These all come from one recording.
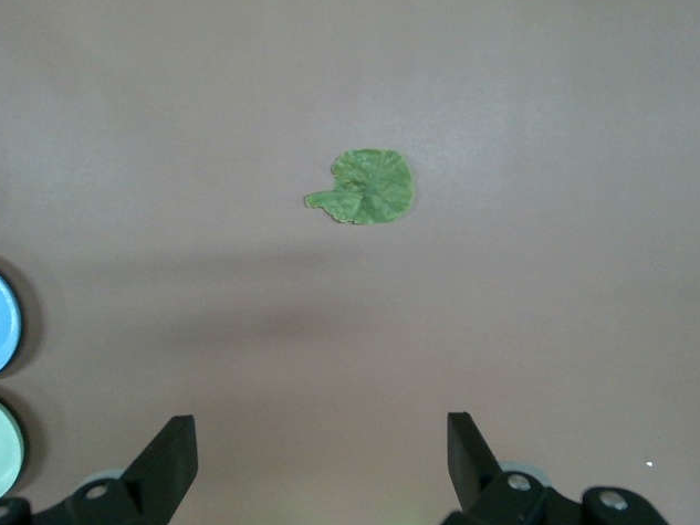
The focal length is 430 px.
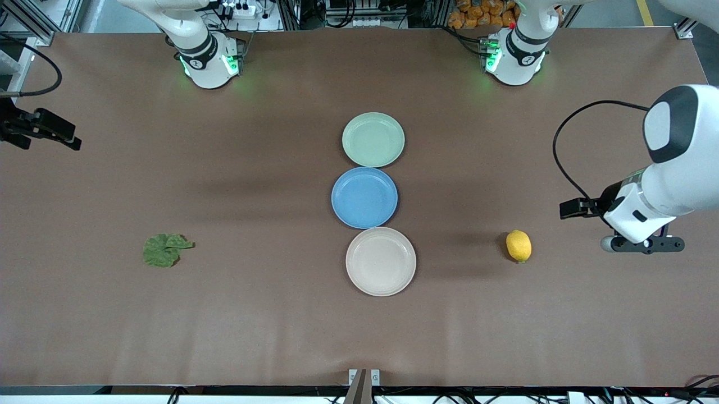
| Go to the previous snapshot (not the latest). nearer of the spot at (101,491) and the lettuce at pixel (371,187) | The spot at (101,491). |
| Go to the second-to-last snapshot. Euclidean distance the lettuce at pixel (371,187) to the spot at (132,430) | 51.3 cm. |
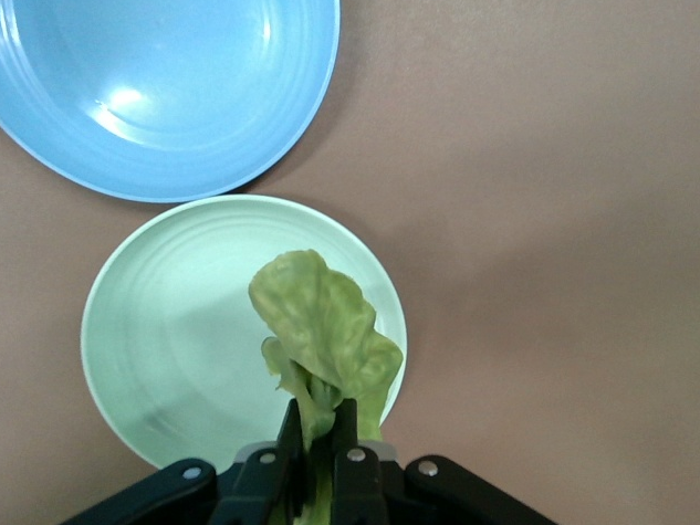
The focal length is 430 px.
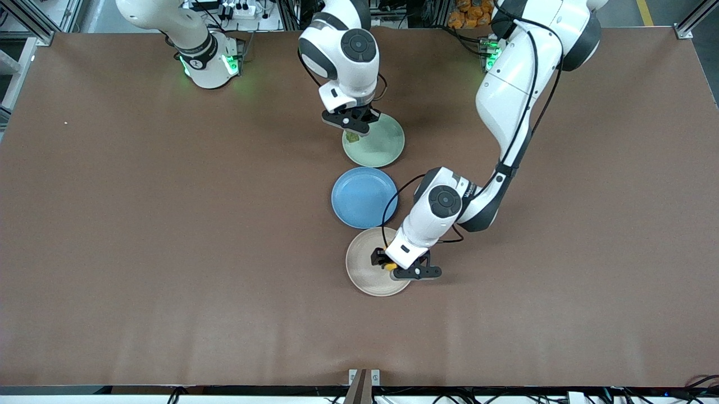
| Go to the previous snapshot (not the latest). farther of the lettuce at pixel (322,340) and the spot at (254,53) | The spot at (254,53). |
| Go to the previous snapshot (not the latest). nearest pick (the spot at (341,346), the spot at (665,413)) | The spot at (341,346). |
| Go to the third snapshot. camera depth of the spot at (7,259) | 27.0 cm. |
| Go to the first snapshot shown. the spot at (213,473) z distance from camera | 65.6 cm. |
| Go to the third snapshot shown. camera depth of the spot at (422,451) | 32.3 cm. |
